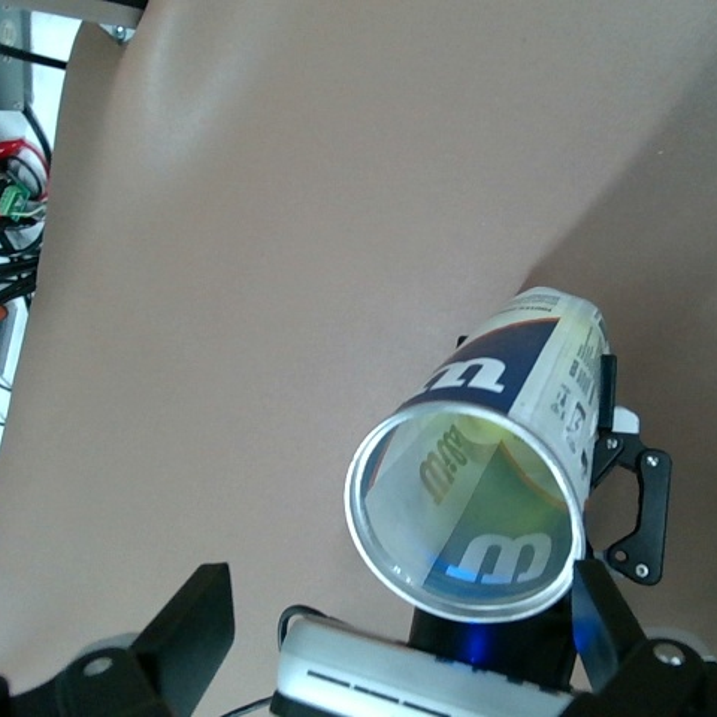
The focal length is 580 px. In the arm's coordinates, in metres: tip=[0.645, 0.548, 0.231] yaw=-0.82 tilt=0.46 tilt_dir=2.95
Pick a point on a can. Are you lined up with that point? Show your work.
Can: pixel (469, 484)
Spot straight below the gripper: (473, 459)
Offset right in the picture ~ 0.000 m
Offset up in the picture ~ -0.007 m
Picture right, in the arm's axes = (cos(yaw), sin(yaw)) = (cos(-0.82), sin(-0.82)) = (0.682, -0.731)
Picture up, in the arm's axes = (-sin(yaw), cos(yaw)) = (0.731, 0.682)
Move = offset right * picture right + offset up * picture up = 0.000 * (0.682, -0.731) + (-0.007) * (0.731, 0.682) = (-0.005, -0.005) m
Target = tip + move = (0.645, 0.548) + (-0.005, -0.005) = (0.640, 0.543) m
Length of the move = sqrt((-0.005)**2 + (-0.005)**2) = 0.007 m
Lined up (within 0.02 m)? 0.007 < 0.02, so yes
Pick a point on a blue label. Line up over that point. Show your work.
Blue label: pixel (489, 369)
Spot straight below the gripper: (473, 459)
Offset right in the picture ~ 0.008 m
Offset up in the picture ~ 0.043 m
Picture right, in the arm's axes = (cos(yaw), sin(yaw)) = (cos(-0.82), sin(-0.82)) = (0.682, -0.731)
Picture up, in the arm's axes = (-sin(yaw), cos(yaw)) = (0.731, 0.682)
Move = offset right * picture right + offset up * picture up = 0.008 * (0.682, -0.731) + 0.043 * (0.731, 0.682) = (0.037, 0.023) m
Target = tip + move = (0.645, 0.548) + (0.037, 0.023) = (0.682, 0.571) m
Length of the move = sqrt(0.037**2 + 0.023**2) = 0.044 m
Lined up before moving (within 0.02 m)? 0.044 >= 0.02, so no
